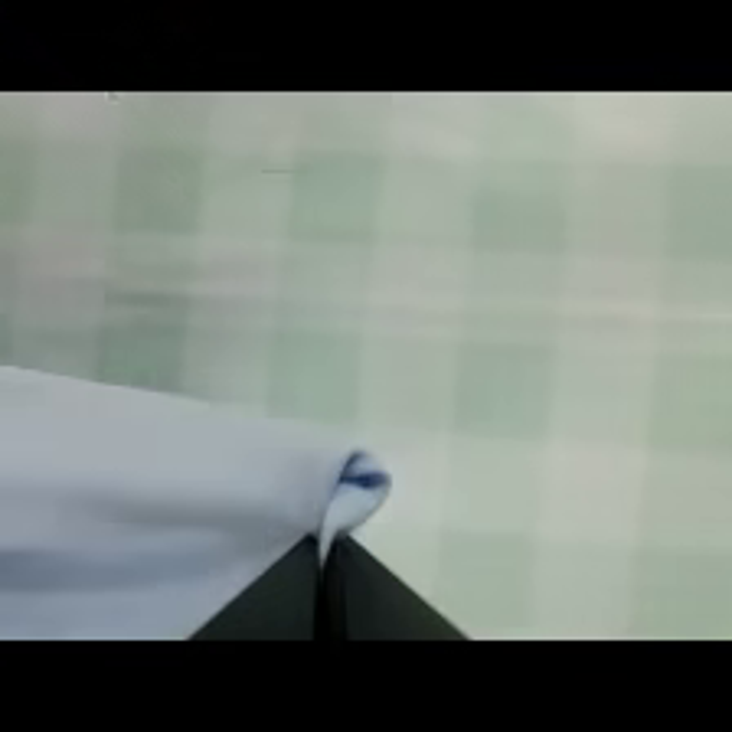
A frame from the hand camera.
Query: How far off is the spot at (151, 129) from whoever took this picture? (in centimeters)
Result: The range from the camera to the spot at (151, 129) is 35.0 cm.
Query: How far off is the spot at (99, 220) from whoever took this picture? (in centimeters)
Result: The range from the camera to the spot at (99, 220) is 34.9 cm.
Query: How far off is the spot at (612, 406) from whoever took this picture? (in centimeters)
Result: The range from the camera to the spot at (612, 406) is 32.2 cm.
